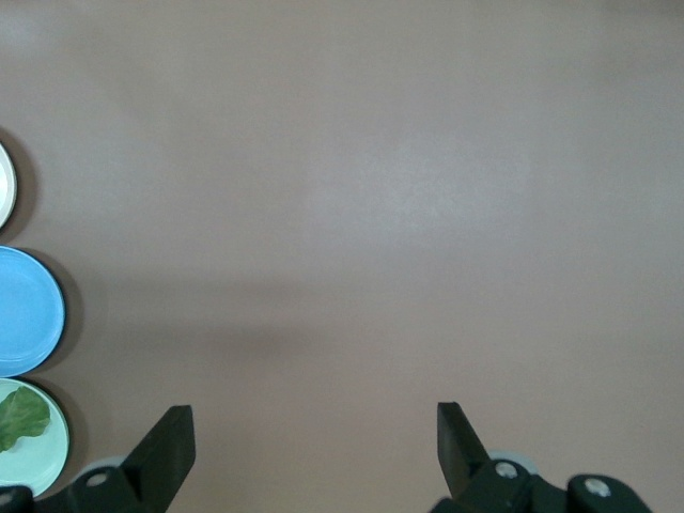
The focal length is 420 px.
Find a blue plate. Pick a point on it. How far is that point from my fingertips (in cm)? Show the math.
Where the fingertips would meet: at (317, 408), depth ≈ 16.4 cm
Blue plate: at (32, 301), depth ≈ 62.6 cm
Forward = object depth - fingertip depth = 62.6 - 16.4 = 46.2 cm
Right of the fingertips ≈ -46.6 cm
Down from the fingertips ≈ 0.7 cm
Total distance = √(forward² + right² + down²) = √(46.2² + (-46.6)² + 0.7²) = 65.6 cm
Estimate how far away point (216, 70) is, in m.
0.61
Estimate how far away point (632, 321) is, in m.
0.64
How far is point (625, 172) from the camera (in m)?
0.62
